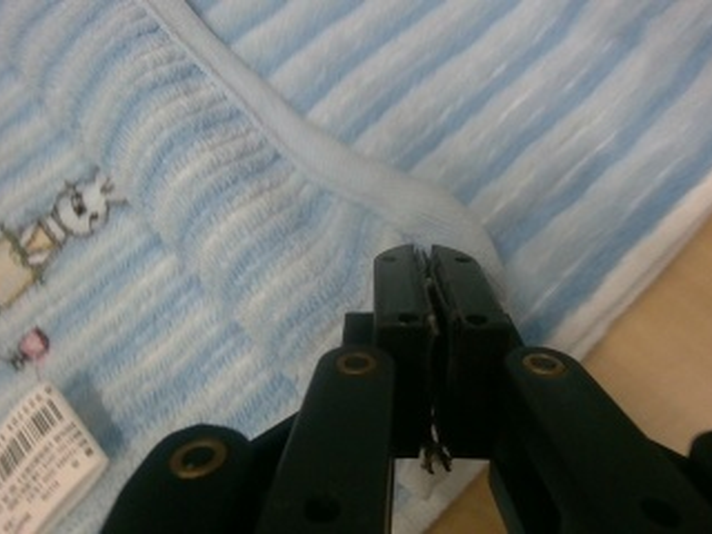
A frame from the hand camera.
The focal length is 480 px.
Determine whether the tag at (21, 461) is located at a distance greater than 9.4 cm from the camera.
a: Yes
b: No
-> a: Yes
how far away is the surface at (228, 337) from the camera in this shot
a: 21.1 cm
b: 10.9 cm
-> b: 10.9 cm
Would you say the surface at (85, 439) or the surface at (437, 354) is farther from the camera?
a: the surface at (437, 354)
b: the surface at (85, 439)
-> b: the surface at (85, 439)
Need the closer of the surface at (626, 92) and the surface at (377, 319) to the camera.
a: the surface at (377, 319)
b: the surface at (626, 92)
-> a: the surface at (377, 319)
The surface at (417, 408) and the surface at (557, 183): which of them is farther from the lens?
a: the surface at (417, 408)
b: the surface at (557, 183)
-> b: the surface at (557, 183)
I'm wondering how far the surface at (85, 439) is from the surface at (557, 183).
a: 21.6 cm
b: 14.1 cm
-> b: 14.1 cm
